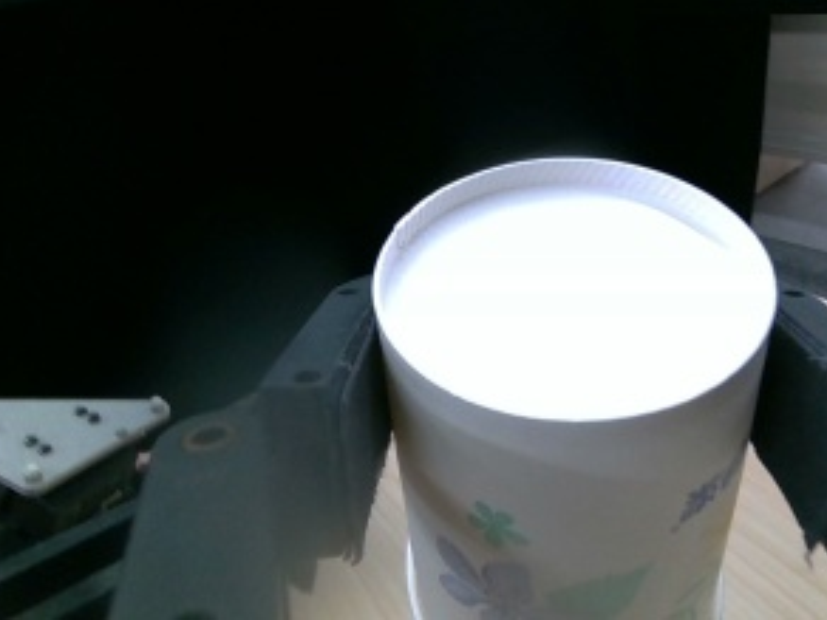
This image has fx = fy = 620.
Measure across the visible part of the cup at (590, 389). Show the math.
True size ≈ 4.7 cm
Edge pixels: (392, 389), (757, 389)
Size in the image = 757 - 392 = 365 px
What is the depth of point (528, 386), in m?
0.072
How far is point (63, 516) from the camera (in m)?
0.251
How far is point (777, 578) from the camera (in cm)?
31.5
